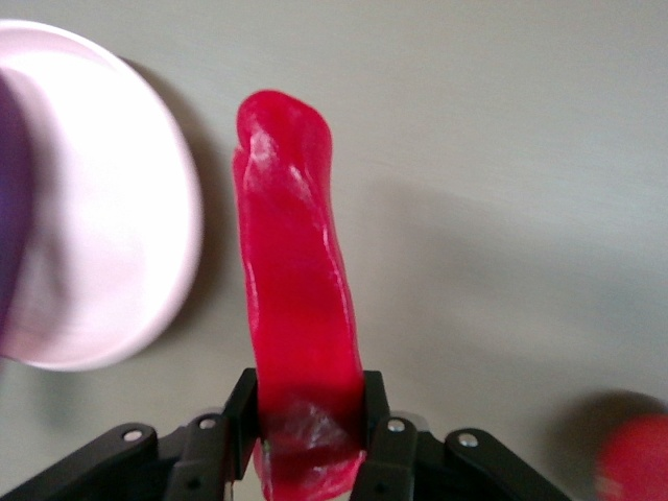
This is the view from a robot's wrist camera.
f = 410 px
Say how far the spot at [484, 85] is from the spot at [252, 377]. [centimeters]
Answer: 19.0
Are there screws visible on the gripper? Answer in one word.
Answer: Yes
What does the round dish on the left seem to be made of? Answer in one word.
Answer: Plastic
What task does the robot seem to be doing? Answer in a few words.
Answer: Picking up or moving an object
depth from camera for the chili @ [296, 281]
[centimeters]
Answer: 11.8
